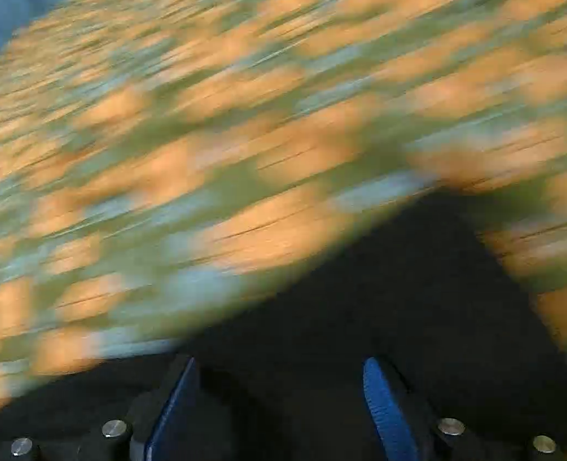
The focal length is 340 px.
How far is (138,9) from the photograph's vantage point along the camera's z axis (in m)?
0.453

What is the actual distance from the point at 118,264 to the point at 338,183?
12.7 cm

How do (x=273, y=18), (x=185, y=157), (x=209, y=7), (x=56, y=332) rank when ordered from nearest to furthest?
1. (x=56, y=332)
2. (x=185, y=157)
3. (x=273, y=18)
4. (x=209, y=7)

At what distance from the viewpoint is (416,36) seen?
0.238m

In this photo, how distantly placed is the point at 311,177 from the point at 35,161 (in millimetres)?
280

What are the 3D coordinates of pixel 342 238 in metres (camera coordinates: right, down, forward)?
(0.027, 0.003, 0.153)

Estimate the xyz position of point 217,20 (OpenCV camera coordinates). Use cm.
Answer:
(-7.0, -23.5, 31.7)

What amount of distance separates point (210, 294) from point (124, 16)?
22.22 inches

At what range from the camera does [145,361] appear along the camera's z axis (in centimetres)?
12.6

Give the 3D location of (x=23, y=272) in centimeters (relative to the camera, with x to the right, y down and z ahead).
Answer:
(-18.6, 2.3, 18.9)

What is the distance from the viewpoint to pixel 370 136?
0.182 m

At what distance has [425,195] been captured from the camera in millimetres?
154

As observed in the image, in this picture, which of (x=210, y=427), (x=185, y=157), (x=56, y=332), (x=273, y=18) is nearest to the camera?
(x=210, y=427)

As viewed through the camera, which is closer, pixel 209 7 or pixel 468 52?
pixel 468 52

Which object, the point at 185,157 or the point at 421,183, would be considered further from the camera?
the point at 185,157

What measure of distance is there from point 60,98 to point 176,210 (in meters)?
0.301

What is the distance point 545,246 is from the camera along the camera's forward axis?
12.6 centimetres

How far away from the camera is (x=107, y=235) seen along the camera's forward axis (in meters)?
0.187

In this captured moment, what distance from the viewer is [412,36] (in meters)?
0.239

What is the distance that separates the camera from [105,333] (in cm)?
15.1

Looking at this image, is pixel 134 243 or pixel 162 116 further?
pixel 162 116

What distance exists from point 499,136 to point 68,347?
0.906ft

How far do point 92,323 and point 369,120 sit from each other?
194 millimetres
